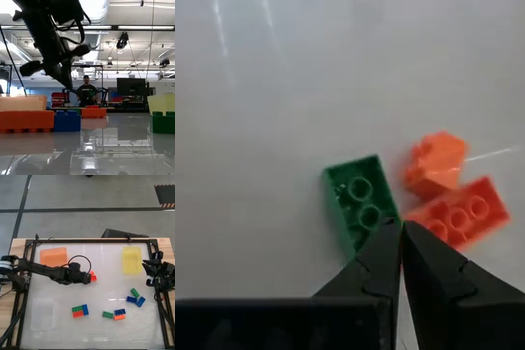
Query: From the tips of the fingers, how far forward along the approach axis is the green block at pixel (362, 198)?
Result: About 0.064 m
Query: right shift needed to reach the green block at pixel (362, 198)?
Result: No
